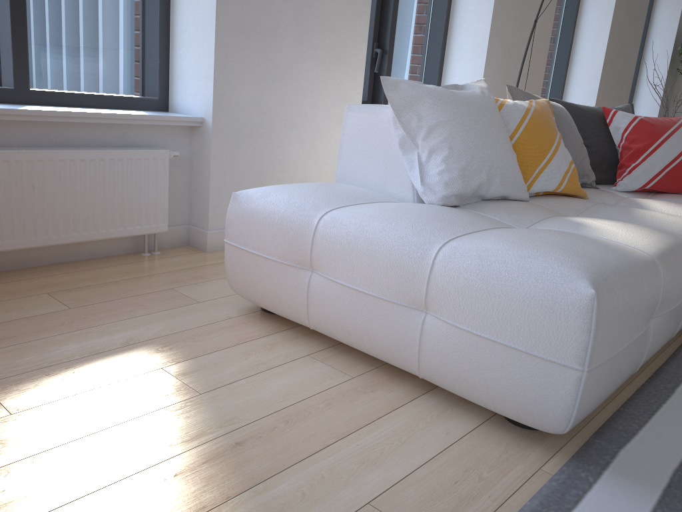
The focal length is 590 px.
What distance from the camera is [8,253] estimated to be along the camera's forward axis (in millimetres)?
2213

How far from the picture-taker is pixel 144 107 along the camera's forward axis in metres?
2.70

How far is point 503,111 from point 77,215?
1.71m

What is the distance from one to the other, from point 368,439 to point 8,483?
0.72 metres

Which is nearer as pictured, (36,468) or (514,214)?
(36,468)

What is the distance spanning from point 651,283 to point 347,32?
212 centimetres

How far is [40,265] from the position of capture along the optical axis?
7.59ft

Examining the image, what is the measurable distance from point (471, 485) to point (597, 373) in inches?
14.6

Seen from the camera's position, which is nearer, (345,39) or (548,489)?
(548,489)

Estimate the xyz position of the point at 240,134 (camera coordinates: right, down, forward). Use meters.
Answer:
(-0.46, -0.56, 2.71)

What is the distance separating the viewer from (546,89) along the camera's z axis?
6033 mm

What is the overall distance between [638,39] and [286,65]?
514 cm

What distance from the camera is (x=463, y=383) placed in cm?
146

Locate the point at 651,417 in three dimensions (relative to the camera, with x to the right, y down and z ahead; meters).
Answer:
(0.81, 0.42, 1.55)

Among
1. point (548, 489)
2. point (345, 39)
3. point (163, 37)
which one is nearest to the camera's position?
point (548, 489)

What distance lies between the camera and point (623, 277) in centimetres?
138

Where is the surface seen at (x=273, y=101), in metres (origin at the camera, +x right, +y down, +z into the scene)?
(-0.32, -0.73, 2.81)

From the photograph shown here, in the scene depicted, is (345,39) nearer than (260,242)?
No

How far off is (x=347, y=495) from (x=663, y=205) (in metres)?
1.95

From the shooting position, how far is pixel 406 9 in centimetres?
410

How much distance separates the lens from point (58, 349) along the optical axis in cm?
164

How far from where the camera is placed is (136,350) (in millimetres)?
1674

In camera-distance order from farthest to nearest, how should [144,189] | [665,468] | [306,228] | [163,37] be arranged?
[163,37] > [144,189] > [306,228] > [665,468]
